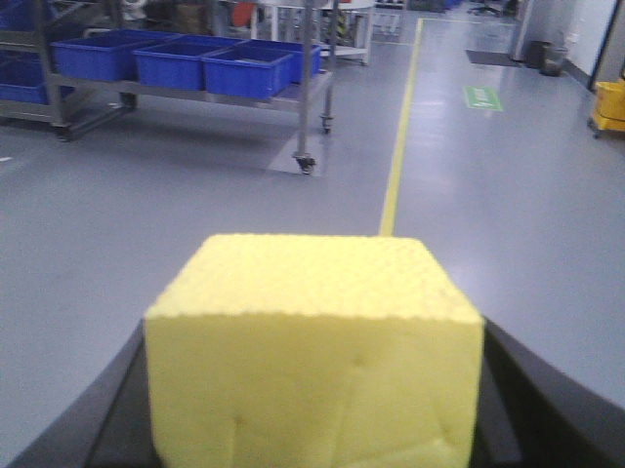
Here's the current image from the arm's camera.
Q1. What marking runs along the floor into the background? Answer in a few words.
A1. A straight yellow line

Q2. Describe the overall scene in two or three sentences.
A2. A pale yellow, blocky object fills the lower middle of the view, with dark, blurry shapes on either side of it. Behind it is a smooth grey floor in a large indoor workspace, with a wheeled metal rack of blue bins toward the upper left. A yellow line runs along the floor into the background.

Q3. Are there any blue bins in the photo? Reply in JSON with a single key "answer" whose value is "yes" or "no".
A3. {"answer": "yes"}

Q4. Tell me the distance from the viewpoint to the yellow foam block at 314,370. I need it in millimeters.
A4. About 75 millimetres from the camera.

